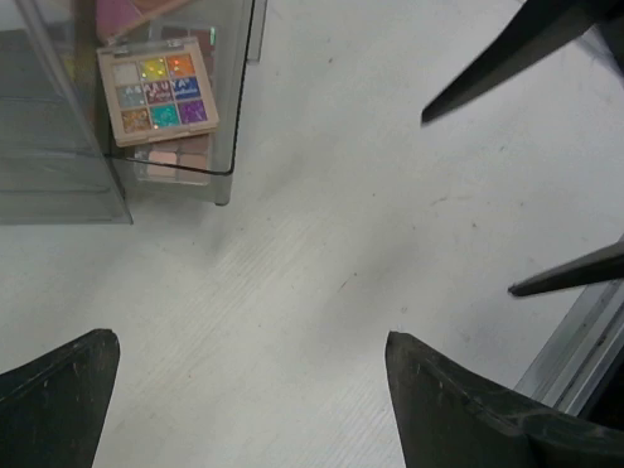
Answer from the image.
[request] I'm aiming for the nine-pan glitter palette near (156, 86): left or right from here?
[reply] My answer: left.
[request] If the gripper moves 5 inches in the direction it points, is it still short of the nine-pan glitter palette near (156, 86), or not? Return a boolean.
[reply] True
